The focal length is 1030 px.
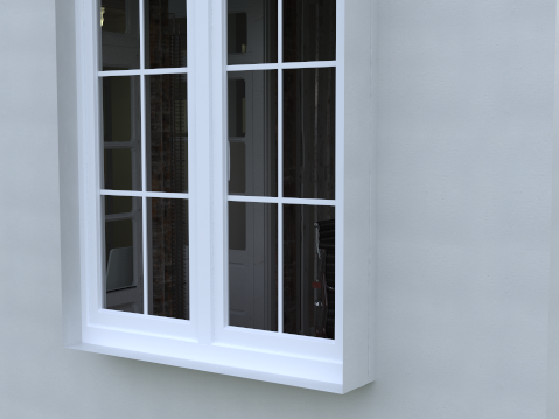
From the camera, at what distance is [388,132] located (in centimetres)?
407

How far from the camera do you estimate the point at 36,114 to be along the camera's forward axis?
5134 millimetres

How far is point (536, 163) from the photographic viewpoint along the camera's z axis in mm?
3758

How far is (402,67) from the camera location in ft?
13.2

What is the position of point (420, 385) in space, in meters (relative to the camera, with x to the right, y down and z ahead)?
(0.55, 0.69, 4.07)

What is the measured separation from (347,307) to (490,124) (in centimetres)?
87

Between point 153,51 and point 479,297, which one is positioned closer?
point 479,297

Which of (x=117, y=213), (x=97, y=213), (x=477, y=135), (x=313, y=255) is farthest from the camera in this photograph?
(x=313, y=255)

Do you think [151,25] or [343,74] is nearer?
[343,74]

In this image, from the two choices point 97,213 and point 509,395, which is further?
point 97,213

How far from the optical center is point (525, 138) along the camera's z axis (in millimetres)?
3774

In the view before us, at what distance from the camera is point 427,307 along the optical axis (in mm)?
4032

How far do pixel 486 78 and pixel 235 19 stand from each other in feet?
14.3

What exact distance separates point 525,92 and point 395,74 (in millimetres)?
528

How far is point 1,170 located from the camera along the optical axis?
17.4 ft

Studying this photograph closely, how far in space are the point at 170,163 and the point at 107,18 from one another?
6265mm

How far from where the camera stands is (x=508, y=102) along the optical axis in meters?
3.80

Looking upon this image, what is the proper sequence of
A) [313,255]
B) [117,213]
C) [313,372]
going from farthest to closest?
[313,255], [117,213], [313,372]

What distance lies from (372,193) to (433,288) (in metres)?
0.44

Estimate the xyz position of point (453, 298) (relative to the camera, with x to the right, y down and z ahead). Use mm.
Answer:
(663, 339, 3970)

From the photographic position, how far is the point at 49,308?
518 centimetres

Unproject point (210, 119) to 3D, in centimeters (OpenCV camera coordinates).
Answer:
(-29, -38, 438)

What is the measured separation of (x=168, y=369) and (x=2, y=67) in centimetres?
179
